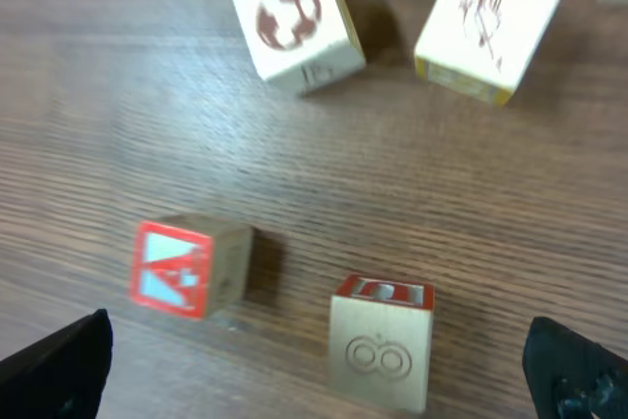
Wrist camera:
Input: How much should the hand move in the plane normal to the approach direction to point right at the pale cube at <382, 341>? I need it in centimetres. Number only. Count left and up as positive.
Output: (-1.9, -2.2)
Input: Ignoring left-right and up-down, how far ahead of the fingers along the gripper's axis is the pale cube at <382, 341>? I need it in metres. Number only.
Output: 0.021
